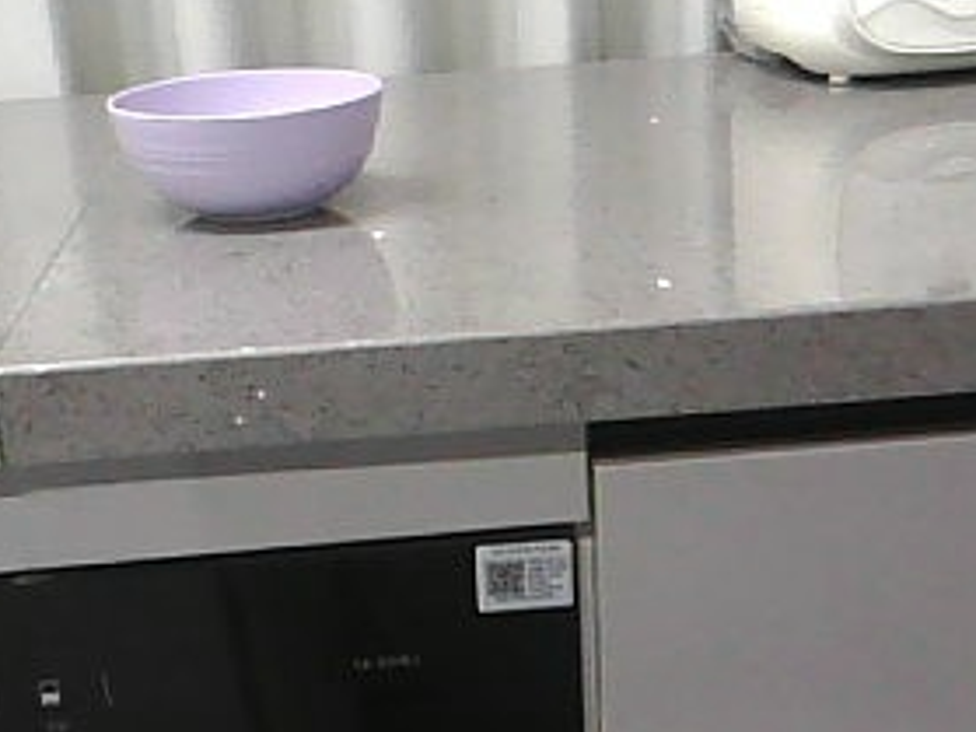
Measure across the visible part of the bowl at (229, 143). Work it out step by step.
Real size ≈ 11.8 cm
Endpoints: (120, 143), (372, 143)
Size in pixels = 372 − 120 = 252 px
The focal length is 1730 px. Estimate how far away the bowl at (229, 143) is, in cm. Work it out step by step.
Distance = focal length × real size / size in pixels = 1730 × 11.8 / 252 = 81.0 cm
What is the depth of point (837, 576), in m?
0.725
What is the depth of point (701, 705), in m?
0.745
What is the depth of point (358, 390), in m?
0.661
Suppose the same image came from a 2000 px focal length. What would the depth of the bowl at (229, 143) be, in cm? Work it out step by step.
Distance = focal length × real size / size in pixels = 2000 × 11.8 / 252 = 93.7 cm
